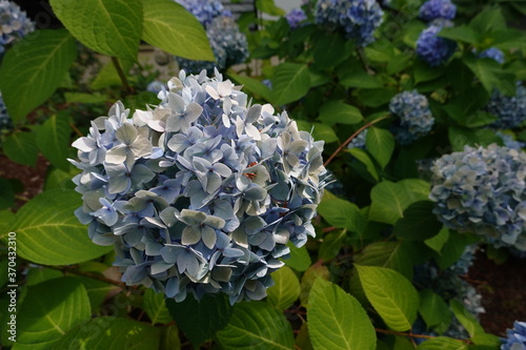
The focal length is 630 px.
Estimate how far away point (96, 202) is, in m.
0.392
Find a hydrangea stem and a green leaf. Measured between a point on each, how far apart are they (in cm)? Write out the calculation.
Hydrangea stem: pixel (351, 138), depth ≈ 75.6 cm
Green leaf: pixel (110, 335), depth ≈ 45.1 cm
Difference in the image plane ≈ 26.9 cm
Depth difference = 75.6 − 45.1 = 30.5 cm
Straight-line distance = √(difference in the image plane² + depth difference²) = √(26.9² + 30.5²) = 40.7 cm
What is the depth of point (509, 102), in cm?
93.9
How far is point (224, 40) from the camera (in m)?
0.876
